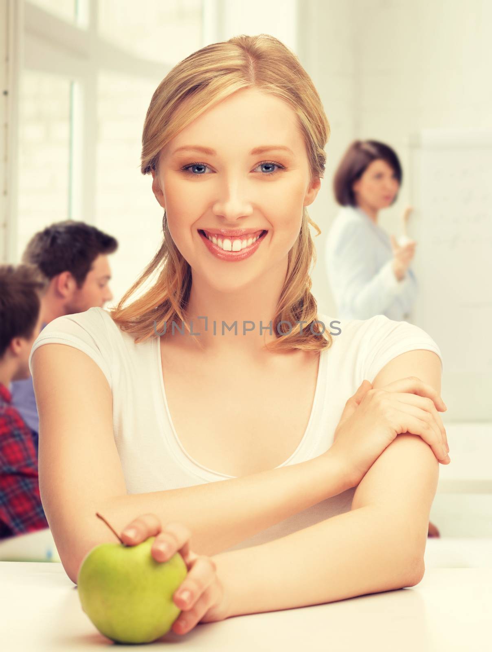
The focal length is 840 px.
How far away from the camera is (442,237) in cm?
397

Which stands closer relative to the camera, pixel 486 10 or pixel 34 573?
pixel 34 573

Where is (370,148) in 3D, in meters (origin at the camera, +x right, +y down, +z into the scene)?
(0.57, -0.82, 3.87)

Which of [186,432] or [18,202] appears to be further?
[18,202]

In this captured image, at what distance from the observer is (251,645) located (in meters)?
0.68

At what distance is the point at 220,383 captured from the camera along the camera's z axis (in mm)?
1183

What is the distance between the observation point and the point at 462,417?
404cm

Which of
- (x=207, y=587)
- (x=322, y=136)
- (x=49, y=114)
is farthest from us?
(x=49, y=114)

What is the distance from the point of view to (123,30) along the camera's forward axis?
13.8 feet

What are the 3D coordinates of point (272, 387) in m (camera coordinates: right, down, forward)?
(0.04, 0.09, 1.18)

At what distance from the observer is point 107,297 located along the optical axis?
3.15 meters

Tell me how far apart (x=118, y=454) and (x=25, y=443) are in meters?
1.25

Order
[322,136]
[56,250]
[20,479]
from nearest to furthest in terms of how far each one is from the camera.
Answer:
1. [322,136]
2. [20,479]
3. [56,250]

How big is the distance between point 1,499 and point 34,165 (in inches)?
82.7

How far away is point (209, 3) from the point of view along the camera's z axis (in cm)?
436

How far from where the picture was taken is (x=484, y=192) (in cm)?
393

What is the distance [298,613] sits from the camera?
31.1 inches

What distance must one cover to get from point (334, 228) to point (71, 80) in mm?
1447

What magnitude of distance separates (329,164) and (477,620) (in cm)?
346

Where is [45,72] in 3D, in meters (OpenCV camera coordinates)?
(-0.91, -1.15, 3.81)

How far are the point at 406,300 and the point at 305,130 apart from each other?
108 inches

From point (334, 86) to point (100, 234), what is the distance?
163cm

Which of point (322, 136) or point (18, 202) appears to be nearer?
point (322, 136)
